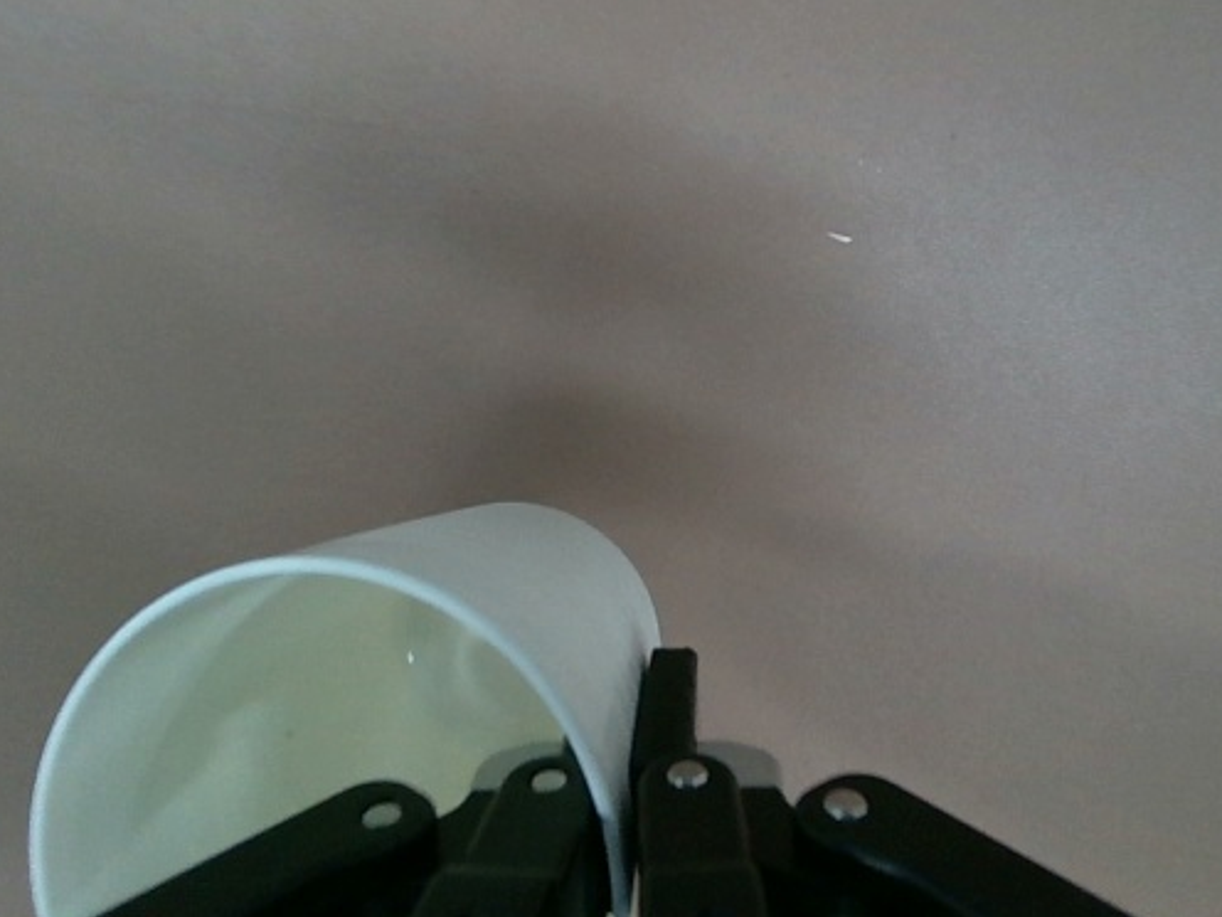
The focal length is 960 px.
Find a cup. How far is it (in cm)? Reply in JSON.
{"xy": [410, 652], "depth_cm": 19.9}
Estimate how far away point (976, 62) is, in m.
0.256
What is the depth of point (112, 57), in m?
0.278
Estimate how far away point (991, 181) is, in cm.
25.9
